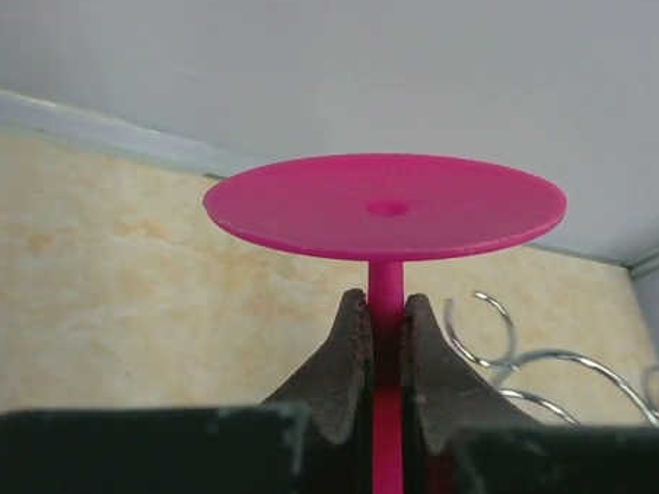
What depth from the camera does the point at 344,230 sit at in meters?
0.105

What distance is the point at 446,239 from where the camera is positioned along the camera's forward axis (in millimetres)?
100

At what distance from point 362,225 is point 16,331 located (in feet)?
1.235

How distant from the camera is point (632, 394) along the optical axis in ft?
2.434

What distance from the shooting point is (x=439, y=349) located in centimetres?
10.3

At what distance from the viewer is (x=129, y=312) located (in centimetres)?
45.3

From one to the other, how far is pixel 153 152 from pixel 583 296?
2.001ft

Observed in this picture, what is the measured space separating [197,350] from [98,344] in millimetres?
73

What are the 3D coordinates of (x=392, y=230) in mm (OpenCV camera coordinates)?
(12, -3, 105)

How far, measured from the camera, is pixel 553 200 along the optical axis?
0.371 ft

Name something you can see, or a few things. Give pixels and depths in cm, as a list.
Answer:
- stem [384, 299]: 12.6 cm

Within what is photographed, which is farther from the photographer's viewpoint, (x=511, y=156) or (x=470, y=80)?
(x=511, y=156)

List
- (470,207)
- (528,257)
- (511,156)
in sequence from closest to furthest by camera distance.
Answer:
(470,207)
(511,156)
(528,257)

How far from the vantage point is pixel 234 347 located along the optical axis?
19.10 inches

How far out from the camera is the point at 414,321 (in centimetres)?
12.0

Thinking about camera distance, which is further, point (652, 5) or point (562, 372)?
point (562, 372)

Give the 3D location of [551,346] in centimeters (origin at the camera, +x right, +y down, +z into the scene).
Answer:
(28.5, 12.7, 70.6)

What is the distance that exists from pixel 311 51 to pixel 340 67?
31 mm
